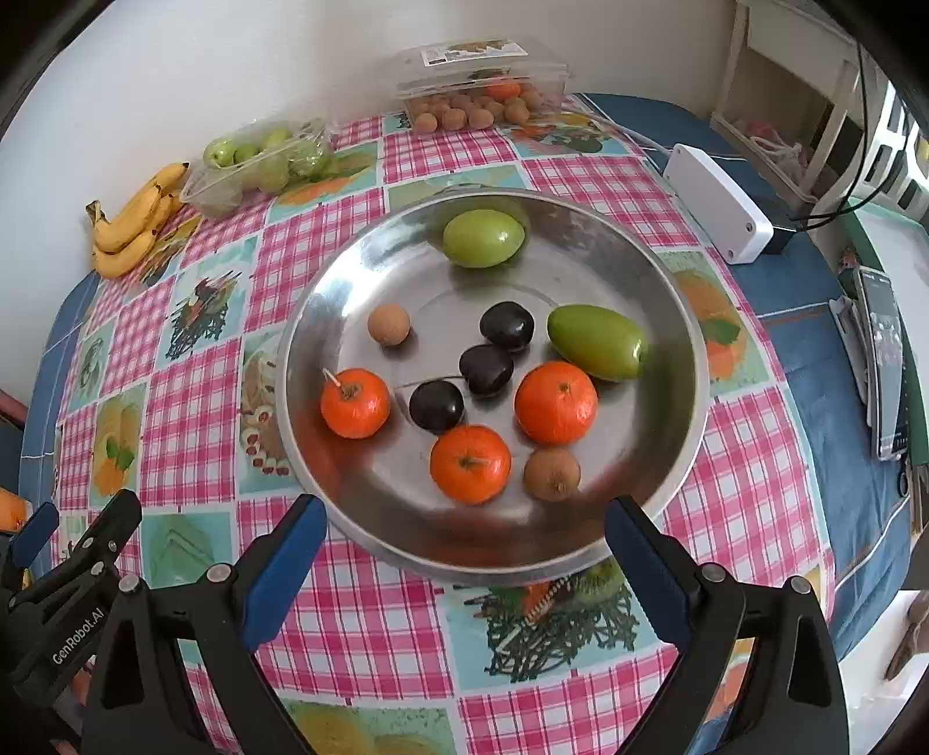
With fingers that open to 0.58in, is the brown fruit seen at (552,474) narrow enough for the gripper to close around it? Yes or no?

no

Look at the white box seen at (720,204): is the tan longan to its left or its right in the photo?

left

hey, in this photo is the brown fruit seen at (552,474) on the left or right side of the white box seen at (720,204)?

left

With the white box seen at (720,204) as reference, answer right or left: where is the round metal tray seen at (326,302) in the image?

left

On the screen, to get to the white box seen at (720,204), which vertical direction does the tan longan need to take?

up

